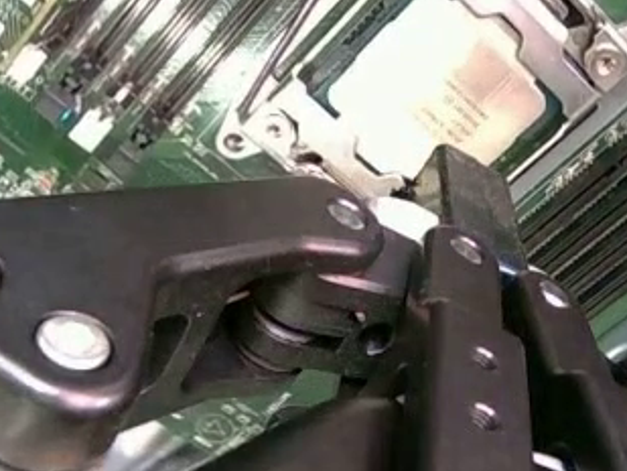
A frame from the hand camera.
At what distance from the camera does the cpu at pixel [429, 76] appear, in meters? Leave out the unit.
0.193

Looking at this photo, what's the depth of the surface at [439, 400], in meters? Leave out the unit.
0.080

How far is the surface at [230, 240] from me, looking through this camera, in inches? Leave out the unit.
3.8

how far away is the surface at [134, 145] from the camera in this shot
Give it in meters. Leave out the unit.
0.203

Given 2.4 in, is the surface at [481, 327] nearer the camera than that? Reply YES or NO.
NO

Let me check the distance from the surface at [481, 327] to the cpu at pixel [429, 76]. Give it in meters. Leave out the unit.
0.109

